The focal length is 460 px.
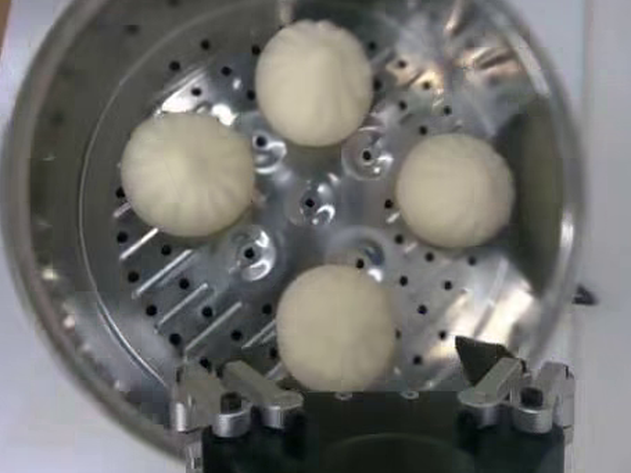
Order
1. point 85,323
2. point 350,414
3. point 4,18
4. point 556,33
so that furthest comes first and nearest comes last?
point 4,18 → point 556,33 → point 85,323 → point 350,414

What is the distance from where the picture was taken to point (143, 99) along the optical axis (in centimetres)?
30.2

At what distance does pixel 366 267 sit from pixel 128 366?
15.6 centimetres

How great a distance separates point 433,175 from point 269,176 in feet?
0.348

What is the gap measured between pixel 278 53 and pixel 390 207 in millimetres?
121

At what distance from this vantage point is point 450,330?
0.982ft

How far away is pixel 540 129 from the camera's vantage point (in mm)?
270

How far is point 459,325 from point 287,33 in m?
0.214

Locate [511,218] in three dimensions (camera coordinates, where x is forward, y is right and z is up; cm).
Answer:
(28.5, 12.5, 1.2)

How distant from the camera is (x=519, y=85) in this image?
27.5cm

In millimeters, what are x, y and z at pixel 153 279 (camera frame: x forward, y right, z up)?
(290, -100, -27)

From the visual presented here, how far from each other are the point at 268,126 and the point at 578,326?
381mm

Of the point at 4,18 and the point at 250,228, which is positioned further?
the point at 4,18

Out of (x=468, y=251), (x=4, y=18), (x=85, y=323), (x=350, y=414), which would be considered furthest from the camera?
(x=4, y=18)

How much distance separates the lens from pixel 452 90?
0.310 metres

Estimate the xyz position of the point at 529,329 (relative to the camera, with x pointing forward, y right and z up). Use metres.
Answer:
(0.247, 0.120, -0.052)

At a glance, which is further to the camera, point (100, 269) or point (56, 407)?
point (56, 407)

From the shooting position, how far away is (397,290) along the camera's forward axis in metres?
0.304

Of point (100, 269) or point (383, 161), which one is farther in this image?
point (383, 161)

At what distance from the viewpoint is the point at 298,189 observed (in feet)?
1.006

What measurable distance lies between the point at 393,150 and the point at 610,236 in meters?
0.317

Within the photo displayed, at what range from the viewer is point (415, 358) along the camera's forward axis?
300 mm

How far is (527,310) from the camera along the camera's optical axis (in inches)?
10.13
